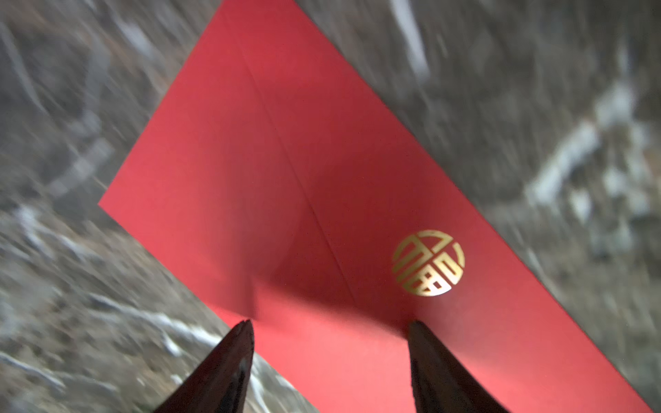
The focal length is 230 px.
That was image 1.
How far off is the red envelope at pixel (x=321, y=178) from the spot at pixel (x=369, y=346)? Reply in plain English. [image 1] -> Going straight from the spot at pixel (x=369, y=346) to the red envelope at pixel (x=321, y=178) covers 7.1 cm.
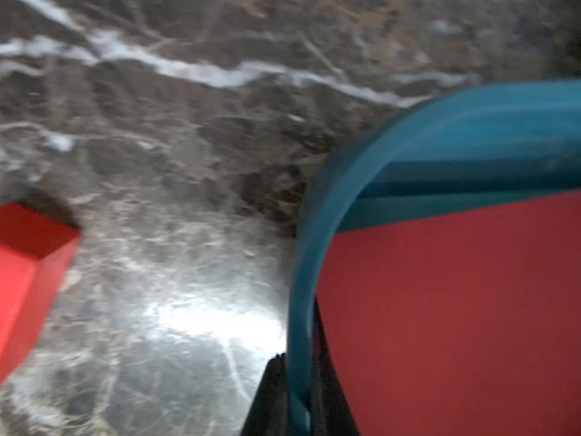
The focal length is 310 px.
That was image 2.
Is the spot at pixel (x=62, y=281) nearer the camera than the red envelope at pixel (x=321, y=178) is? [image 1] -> No.
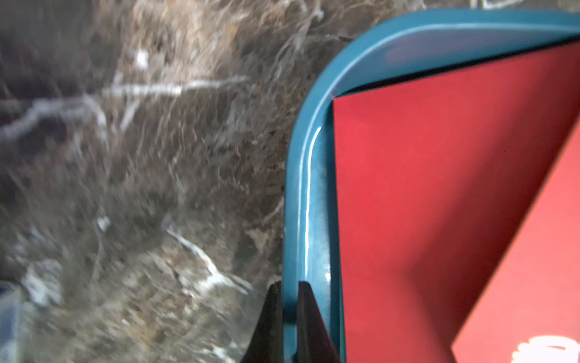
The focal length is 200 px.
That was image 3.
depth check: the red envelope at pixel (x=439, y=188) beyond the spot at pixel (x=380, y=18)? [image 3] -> No.
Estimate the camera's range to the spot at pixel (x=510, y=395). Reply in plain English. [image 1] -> Relative to the camera, the spot at pixel (x=510, y=395) sits at a depth of 9.5 cm.
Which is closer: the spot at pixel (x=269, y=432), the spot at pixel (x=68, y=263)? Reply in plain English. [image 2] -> Between the spot at pixel (x=269, y=432) and the spot at pixel (x=68, y=263), the lens is nearest to the spot at pixel (x=269, y=432).
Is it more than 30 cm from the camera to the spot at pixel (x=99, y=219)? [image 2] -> No.
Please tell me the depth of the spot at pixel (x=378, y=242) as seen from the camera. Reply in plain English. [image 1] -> Looking through the camera, the spot at pixel (x=378, y=242) is about 8.7 cm away.
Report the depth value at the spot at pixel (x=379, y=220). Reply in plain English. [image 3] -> Along the camera's viewing axis, the spot at pixel (x=379, y=220) is 10.6 cm out.
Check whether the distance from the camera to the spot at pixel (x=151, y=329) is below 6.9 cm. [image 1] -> No.
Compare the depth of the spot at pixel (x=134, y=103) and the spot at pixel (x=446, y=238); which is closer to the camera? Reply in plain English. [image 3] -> Comparing how far the spot at pixel (x=134, y=103) and the spot at pixel (x=446, y=238) are from the camera, the nearer is the spot at pixel (x=446, y=238).
